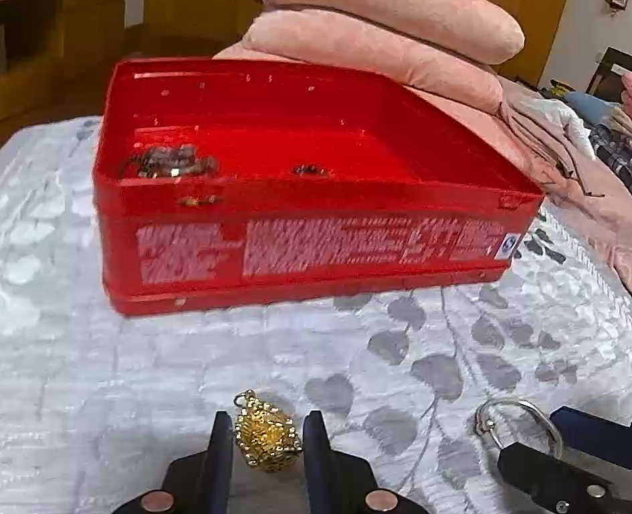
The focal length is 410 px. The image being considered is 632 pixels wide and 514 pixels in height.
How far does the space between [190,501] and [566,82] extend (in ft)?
11.539

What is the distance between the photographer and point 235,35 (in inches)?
129.66

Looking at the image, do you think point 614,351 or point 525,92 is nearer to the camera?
point 614,351

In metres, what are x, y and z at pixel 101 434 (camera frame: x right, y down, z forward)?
(-0.078, 0.063, 0.124)

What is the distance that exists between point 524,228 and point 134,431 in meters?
0.237

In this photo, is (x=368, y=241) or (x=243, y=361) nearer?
(x=243, y=361)

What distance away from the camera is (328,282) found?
0.199m

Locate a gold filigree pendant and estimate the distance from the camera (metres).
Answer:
(268, 442), 0.123 metres

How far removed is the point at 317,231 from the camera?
6.96 inches

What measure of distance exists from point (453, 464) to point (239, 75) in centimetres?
33.0

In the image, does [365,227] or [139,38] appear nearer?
[365,227]

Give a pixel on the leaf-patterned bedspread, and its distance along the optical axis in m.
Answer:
(14,371), 0.132 m

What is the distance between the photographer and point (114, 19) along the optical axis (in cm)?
208.4

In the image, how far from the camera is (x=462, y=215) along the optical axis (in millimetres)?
204

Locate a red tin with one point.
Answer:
[315, 257]

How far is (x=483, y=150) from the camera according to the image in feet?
0.911

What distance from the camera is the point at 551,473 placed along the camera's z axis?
0.118m

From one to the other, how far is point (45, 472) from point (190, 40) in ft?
12.341

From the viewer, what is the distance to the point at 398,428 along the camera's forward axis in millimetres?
157

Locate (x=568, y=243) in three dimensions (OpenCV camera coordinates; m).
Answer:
(0.245, -0.021, 0.345)

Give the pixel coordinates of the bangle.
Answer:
[512,405]
